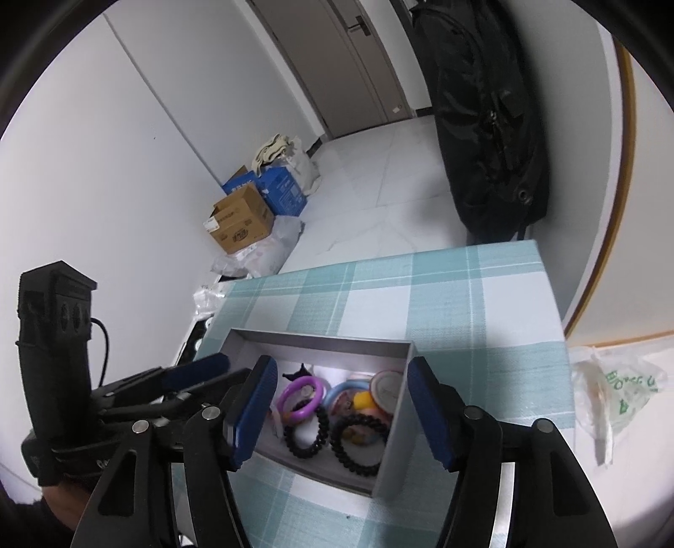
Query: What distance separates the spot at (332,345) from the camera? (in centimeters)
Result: It's roughly 19.3 cm from the lens.
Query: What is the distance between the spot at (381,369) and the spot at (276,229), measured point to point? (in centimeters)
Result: approx 109.0 cm
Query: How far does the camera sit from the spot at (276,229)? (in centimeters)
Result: About 117.2 cm.
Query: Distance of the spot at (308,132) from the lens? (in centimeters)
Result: Close to 208.1 cm.
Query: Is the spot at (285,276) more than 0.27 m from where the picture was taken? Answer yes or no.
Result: Yes
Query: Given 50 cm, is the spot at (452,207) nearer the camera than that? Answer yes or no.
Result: No
